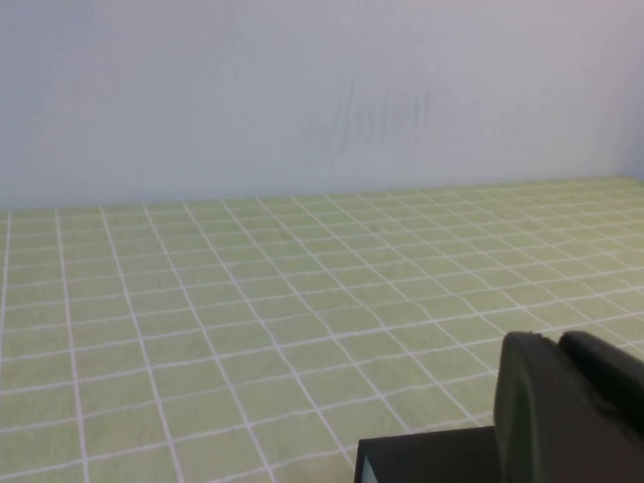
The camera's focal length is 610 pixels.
### am i right that the surface at [338, 333] is further from camera than the surface at [239, 192]
Answer yes or no.
No

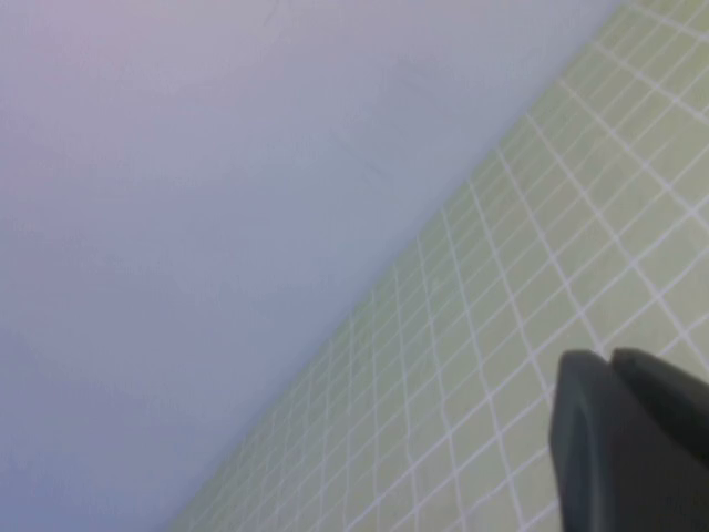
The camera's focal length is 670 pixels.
### am i right that the surface at [113, 106] is further from camera than the surface at [550, 195]
Answer yes or no.
Yes

